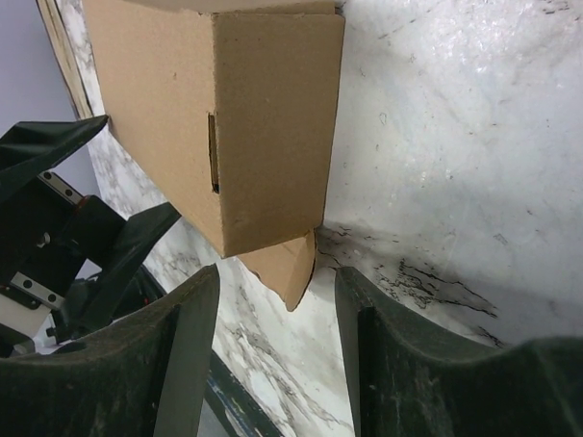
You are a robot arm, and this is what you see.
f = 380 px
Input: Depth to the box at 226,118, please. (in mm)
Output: 128 mm
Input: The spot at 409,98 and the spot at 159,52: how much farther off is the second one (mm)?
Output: 25 mm
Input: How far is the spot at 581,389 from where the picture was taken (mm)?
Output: 31 mm
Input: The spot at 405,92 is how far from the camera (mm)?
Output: 127 mm
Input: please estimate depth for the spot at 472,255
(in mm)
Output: 123 mm
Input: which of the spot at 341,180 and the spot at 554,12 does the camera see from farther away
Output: the spot at 341,180
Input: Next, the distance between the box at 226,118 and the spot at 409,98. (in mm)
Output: 61 mm
